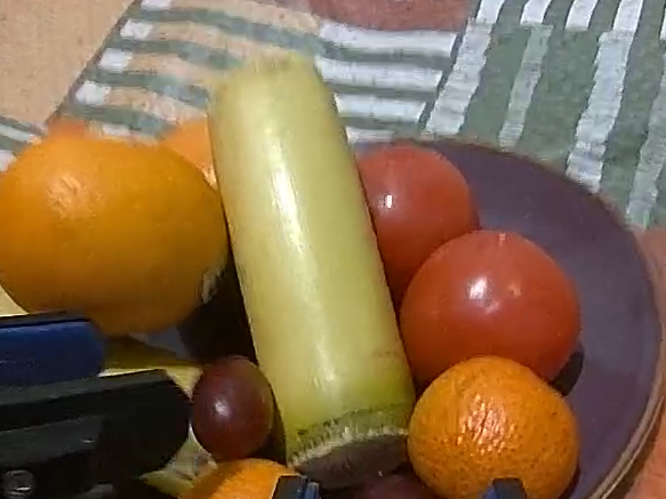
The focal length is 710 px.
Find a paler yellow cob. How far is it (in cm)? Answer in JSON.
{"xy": [302, 241], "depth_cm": 16.8}
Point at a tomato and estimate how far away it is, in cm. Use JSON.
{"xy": [492, 292], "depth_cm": 16.9}
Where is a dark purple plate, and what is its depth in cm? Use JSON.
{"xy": [614, 380], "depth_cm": 17.5}
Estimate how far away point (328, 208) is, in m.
0.172
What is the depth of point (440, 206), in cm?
20.0
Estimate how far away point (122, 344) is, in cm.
17.3
